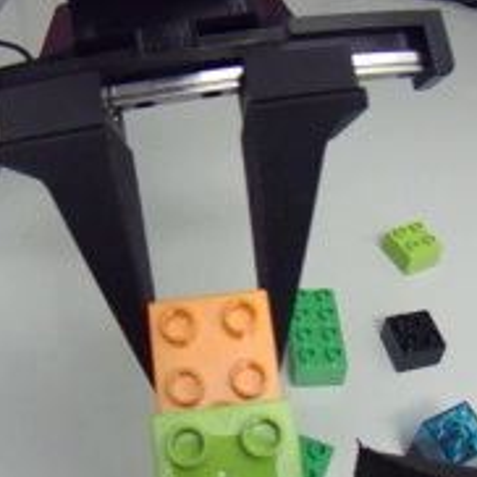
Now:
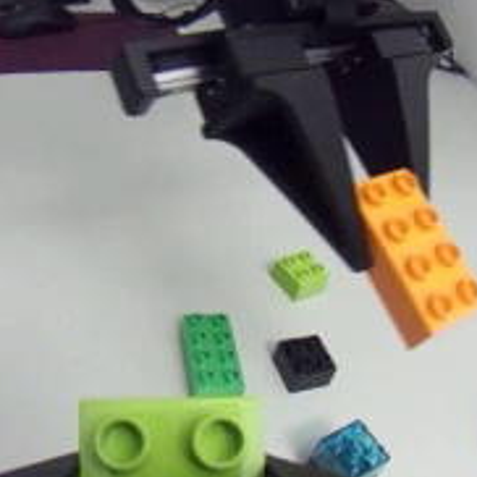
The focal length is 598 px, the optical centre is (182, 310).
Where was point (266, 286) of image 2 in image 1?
[375, 260]
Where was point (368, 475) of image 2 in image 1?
[474, 461]
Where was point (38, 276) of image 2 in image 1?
hidden
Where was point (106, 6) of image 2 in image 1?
out of view
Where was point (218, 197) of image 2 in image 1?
[326, 169]
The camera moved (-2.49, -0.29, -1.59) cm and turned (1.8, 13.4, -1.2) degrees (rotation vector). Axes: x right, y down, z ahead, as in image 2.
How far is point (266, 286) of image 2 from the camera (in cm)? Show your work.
Match in image 1: (375, 260)
Lens distortion: too large to triangulate
Depth by eye ≈ 46.4 cm
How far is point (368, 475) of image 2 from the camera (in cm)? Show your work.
Match in image 1: (474, 461)
Lens distortion: too large to triangulate
Depth by eye ≈ 31.7 cm
